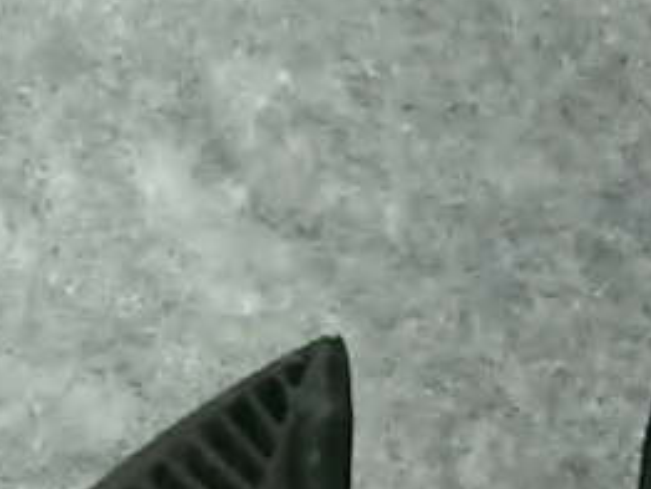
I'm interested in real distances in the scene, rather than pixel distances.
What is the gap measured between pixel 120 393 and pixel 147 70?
52 mm

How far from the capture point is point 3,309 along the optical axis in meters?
0.19

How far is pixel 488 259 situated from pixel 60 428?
74mm

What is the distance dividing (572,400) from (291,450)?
7.3 centimetres

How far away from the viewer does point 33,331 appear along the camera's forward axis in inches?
7.41

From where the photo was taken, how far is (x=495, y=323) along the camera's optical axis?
17.7cm

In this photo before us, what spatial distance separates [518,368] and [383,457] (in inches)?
1.02

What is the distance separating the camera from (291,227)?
181mm

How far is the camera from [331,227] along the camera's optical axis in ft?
0.59

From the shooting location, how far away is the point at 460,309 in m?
0.18

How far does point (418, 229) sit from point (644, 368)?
4.2 centimetres

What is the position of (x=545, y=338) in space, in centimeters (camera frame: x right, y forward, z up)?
(3.5, 17.6, -1.5)

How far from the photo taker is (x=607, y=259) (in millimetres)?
174

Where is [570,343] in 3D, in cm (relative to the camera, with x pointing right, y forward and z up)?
(3.9, 17.6, -1.6)

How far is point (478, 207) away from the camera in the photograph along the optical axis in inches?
6.96

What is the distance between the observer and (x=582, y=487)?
0.578 ft

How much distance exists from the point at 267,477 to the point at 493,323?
7.6 cm

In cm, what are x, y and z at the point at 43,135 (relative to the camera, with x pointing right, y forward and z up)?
(-4.5, 18.7, 1.8)
